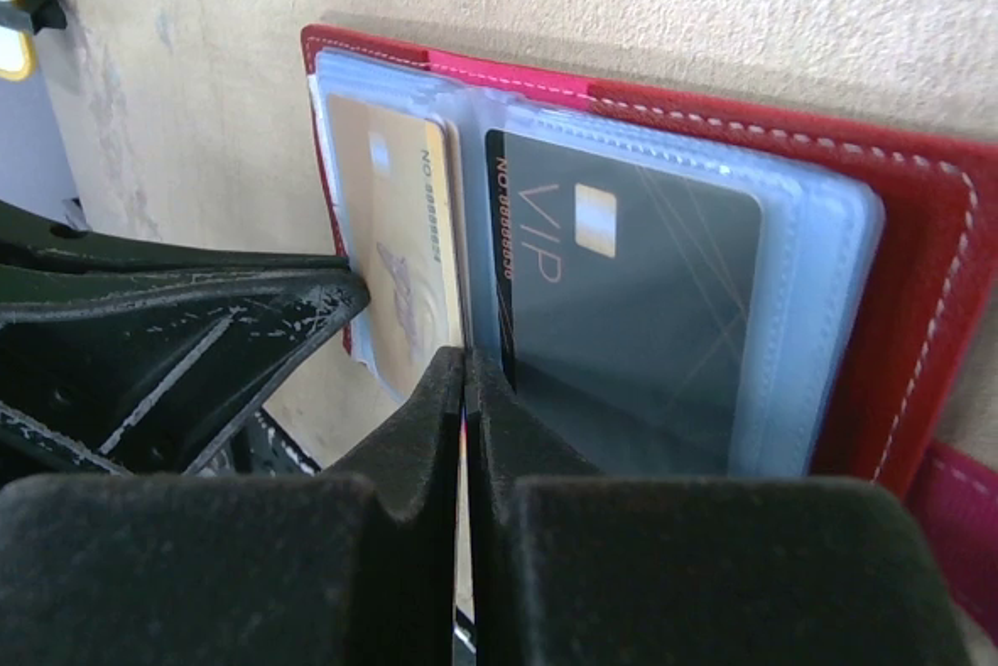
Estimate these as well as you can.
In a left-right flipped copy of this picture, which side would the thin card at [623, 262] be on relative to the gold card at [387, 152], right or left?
left
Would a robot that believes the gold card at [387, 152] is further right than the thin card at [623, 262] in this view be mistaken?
yes
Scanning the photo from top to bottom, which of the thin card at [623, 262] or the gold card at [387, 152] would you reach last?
the thin card
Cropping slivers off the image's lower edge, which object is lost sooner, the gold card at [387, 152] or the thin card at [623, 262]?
the thin card
